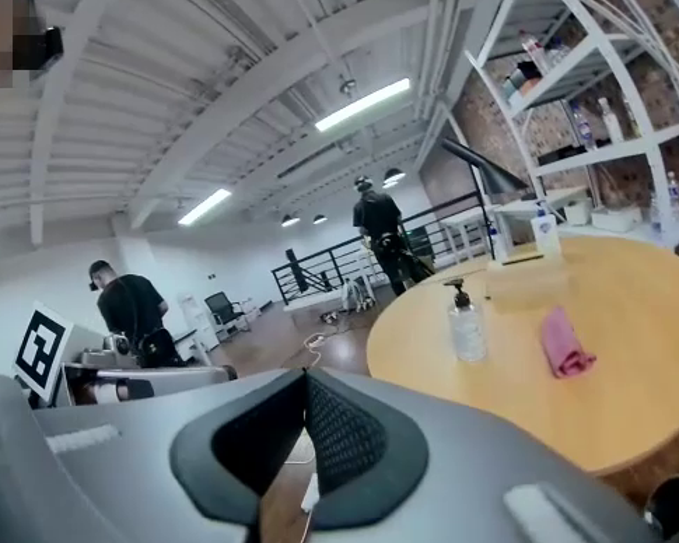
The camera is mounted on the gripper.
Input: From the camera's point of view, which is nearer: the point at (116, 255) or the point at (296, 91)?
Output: point at (296, 91)
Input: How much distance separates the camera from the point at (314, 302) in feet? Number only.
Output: 13.4
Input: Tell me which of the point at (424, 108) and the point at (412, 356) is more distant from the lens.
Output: point at (424, 108)
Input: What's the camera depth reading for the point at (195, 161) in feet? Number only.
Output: 7.0
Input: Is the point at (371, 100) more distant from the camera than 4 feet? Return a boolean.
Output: true
